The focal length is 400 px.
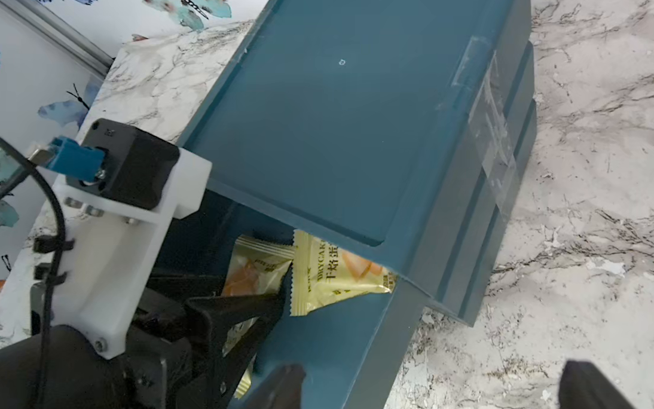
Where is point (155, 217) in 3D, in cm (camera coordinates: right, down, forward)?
(-7.9, 0.4, 22.0)

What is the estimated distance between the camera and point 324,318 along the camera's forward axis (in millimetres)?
274

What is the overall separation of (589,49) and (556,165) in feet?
0.483

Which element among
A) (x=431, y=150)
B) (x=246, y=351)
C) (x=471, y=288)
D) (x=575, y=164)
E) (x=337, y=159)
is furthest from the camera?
(x=575, y=164)

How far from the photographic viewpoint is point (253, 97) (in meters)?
0.281

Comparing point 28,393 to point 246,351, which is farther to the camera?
point 246,351

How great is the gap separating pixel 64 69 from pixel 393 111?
0.819 meters

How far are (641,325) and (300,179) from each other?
1.005 feet

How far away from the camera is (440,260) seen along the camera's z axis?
0.230m

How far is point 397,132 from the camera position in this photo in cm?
21.7

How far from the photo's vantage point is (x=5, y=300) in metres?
0.694

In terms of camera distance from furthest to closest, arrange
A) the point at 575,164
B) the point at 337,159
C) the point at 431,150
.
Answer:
the point at 575,164 > the point at 337,159 > the point at 431,150

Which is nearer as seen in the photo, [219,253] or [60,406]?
[60,406]

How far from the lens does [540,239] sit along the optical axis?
363mm

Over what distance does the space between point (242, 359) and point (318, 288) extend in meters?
0.057

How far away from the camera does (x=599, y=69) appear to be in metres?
0.387

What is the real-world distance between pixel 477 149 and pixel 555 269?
7.48 inches

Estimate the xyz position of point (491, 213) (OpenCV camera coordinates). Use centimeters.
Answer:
(13.3, 0.7, 30.6)

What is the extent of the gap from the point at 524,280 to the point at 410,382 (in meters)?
0.139

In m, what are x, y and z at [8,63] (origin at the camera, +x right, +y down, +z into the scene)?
(-0.506, -0.222, 0.779)

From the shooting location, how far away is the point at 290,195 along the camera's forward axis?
23.7cm

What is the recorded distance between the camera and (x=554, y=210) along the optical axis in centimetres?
36.5

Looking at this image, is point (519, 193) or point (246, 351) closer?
point (246, 351)
